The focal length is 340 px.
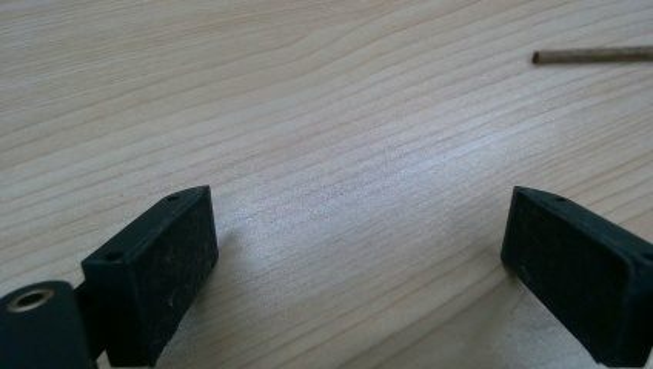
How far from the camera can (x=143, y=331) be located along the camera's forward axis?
60mm

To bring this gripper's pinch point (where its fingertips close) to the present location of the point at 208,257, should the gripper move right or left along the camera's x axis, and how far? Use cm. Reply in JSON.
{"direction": "left", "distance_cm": 4.1}

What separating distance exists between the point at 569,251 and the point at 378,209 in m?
0.053

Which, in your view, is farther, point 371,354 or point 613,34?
point 613,34

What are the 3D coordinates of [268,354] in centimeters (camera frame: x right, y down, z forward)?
(-1.6, 4.6, 9.0)

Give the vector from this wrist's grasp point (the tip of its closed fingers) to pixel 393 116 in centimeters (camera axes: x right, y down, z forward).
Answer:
(1.6, -3.3, 1.2)

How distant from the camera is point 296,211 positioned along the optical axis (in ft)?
0.356

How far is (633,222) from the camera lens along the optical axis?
0.107m

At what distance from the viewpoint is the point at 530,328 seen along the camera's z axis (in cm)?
9.3

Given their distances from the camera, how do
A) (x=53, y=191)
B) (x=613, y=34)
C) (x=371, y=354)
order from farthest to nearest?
(x=613, y=34) → (x=53, y=191) → (x=371, y=354)

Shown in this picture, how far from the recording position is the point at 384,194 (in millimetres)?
111

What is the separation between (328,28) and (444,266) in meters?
0.111

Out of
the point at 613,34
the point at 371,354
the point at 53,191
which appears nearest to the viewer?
the point at 371,354

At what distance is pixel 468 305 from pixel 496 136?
0.205 ft

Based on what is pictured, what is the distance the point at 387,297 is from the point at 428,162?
0.161ft

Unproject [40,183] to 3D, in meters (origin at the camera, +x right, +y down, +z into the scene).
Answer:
(-0.097, 0.000, 0.112)

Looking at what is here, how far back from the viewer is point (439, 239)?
0.104m

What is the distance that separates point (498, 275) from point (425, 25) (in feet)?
0.365

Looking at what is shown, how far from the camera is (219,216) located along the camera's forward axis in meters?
0.108

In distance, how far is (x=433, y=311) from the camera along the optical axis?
3.73 inches

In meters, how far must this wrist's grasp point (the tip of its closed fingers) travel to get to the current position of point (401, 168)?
0.021

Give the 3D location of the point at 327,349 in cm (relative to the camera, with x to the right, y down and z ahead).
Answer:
(0.0, 4.5, 9.0)

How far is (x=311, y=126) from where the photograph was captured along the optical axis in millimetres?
124

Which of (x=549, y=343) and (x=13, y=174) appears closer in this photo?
(x=549, y=343)

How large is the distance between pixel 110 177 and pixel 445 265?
0.114 meters

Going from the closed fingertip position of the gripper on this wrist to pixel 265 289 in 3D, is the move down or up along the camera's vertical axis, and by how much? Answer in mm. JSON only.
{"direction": "down", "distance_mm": 23}

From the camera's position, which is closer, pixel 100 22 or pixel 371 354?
pixel 371 354
